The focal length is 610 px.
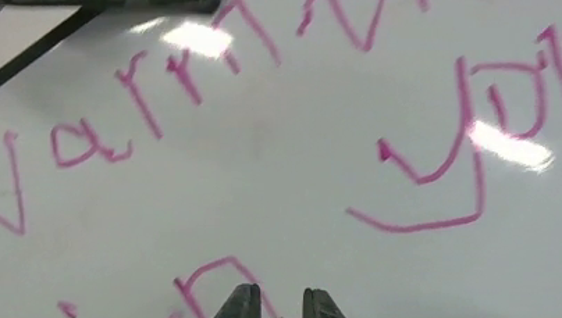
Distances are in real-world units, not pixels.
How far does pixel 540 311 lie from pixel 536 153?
53 millimetres

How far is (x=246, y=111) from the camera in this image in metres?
0.22

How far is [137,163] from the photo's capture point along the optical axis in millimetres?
228

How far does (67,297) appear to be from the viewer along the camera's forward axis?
23.7 centimetres

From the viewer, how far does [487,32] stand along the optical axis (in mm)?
199

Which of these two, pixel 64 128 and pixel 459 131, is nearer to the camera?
pixel 459 131

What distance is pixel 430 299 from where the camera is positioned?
0.20 m

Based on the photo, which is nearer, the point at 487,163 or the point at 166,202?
the point at 487,163

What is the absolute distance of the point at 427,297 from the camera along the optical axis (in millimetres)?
204

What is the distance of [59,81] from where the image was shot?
23.5 cm

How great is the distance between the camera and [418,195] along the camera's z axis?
0.20 metres

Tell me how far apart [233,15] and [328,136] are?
5.5 cm

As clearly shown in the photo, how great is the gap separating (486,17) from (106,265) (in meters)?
0.16

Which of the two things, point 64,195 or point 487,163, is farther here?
point 64,195

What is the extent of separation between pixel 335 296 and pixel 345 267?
11 mm

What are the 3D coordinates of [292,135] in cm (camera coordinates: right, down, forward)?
(0.4, -0.8, 21.5)

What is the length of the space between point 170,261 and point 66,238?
4.4 cm

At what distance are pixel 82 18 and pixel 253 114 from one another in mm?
75

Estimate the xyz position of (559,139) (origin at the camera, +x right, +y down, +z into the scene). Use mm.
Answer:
(90, -6, 194)

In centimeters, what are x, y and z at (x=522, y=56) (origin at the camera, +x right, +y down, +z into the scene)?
(7.8, -3.3, 19.7)

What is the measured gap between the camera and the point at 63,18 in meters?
0.23
